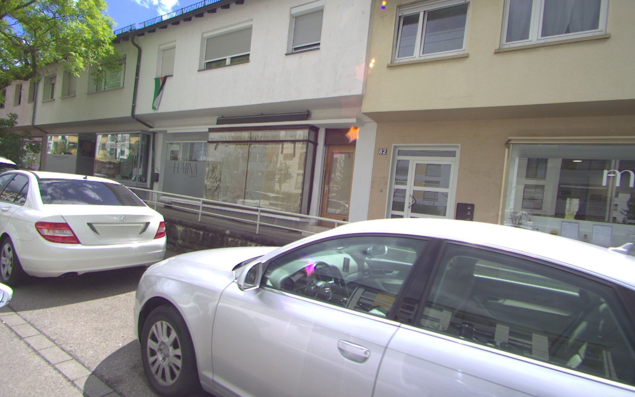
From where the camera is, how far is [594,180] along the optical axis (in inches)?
442

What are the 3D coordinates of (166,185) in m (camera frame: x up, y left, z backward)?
(0.81, 5.89, -12.59)

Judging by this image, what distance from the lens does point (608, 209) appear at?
11.0m

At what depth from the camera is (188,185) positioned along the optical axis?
11868mm

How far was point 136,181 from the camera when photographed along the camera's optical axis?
44.5 ft

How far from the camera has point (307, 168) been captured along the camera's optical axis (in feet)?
31.5

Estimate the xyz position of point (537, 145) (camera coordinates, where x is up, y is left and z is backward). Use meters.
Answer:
(1.16, -4.20, -6.28)

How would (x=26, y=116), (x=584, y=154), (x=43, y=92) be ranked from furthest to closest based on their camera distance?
(x=26, y=116)
(x=43, y=92)
(x=584, y=154)

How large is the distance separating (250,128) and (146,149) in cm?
746

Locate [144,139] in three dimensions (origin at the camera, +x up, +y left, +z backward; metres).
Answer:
(3.01, 8.01, -15.01)

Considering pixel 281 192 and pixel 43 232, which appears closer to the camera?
pixel 43 232

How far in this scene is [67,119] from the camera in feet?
52.5

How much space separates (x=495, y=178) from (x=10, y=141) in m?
16.9

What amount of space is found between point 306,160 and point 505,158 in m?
4.90

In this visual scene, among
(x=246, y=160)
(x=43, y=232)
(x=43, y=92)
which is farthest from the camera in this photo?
(x=43, y=92)

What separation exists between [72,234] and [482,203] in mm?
7332

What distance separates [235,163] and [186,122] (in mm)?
3529

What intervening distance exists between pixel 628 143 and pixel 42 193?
9.01 meters

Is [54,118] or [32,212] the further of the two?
[54,118]

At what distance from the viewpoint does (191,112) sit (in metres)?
11.3

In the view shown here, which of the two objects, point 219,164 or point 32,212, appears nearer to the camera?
point 32,212

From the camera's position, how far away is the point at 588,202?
452 inches

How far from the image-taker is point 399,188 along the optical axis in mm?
8416
